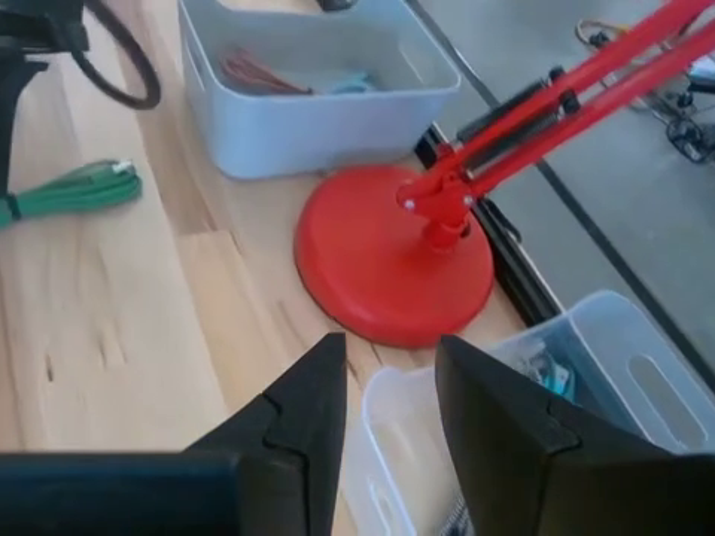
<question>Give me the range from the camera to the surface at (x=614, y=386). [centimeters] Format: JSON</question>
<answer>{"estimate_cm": 31.3}</answer>
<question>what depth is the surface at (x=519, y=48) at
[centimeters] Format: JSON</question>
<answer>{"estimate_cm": 277.7}</answer>
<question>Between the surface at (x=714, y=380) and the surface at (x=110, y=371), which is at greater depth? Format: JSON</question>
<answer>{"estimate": "surface at (x=714, y=380)"}</answer>
